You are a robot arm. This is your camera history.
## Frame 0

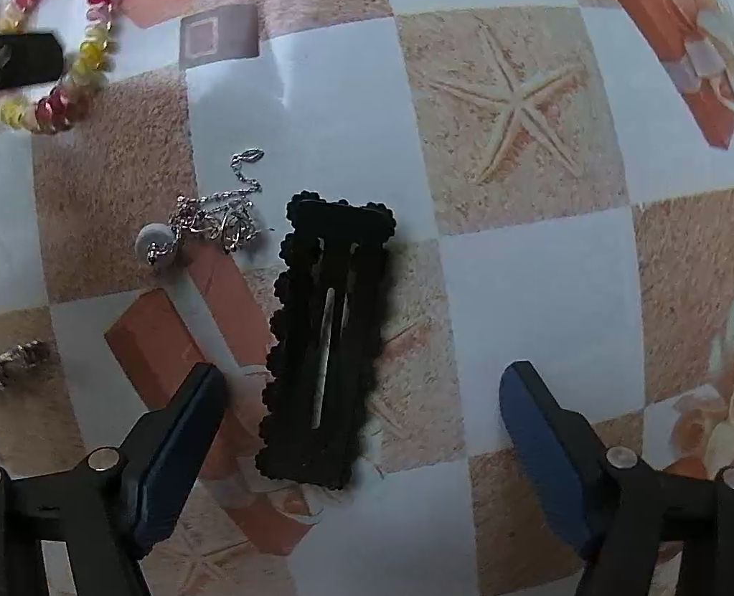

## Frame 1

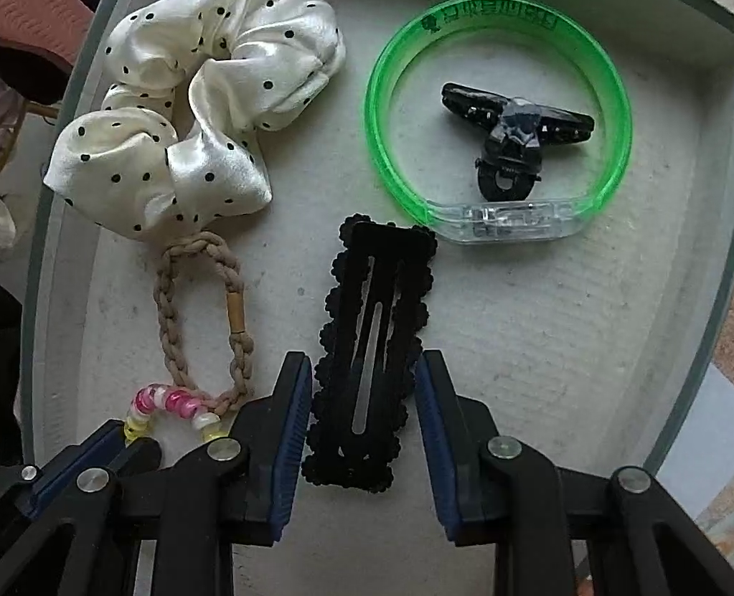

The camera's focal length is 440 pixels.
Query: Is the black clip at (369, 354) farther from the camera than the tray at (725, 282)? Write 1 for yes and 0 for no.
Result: 1
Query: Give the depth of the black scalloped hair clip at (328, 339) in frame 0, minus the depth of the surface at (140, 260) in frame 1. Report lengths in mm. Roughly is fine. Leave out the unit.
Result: -45
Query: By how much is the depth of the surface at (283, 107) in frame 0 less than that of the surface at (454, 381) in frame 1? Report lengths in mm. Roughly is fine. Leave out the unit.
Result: 25
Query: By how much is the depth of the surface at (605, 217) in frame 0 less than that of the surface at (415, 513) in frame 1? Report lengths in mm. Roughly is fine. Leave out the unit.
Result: 31
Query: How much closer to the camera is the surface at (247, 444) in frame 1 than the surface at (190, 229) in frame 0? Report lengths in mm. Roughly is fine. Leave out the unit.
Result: 27
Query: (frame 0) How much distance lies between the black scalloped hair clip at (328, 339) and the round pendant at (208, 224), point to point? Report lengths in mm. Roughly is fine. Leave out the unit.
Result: 43
